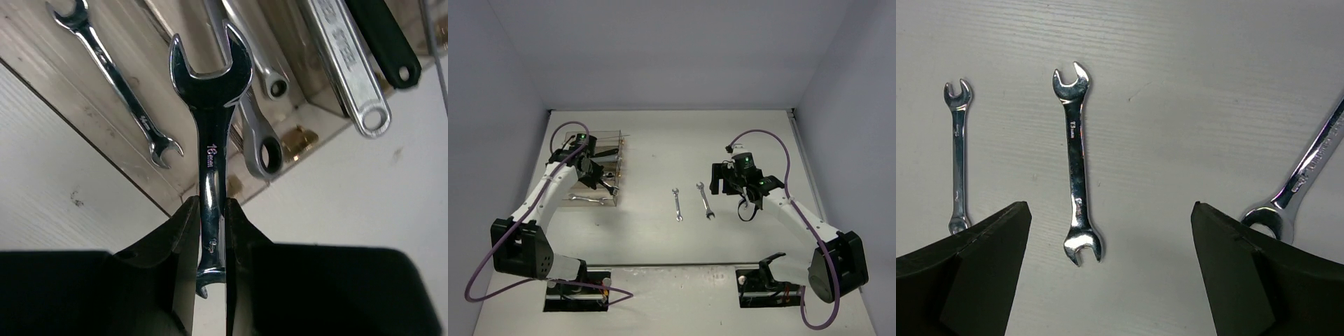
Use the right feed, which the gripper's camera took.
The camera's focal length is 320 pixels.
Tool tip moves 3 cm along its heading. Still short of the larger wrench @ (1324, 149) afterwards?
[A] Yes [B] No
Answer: [A] Yes
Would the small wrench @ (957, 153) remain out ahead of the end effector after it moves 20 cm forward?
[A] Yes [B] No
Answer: [B] No
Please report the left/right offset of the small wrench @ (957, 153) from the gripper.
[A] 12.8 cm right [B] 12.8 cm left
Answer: [B] 12.8 cm left
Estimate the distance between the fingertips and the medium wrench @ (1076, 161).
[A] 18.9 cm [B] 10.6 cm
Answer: [B] 10.6 cm
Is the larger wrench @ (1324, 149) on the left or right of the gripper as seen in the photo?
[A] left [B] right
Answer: [B] right
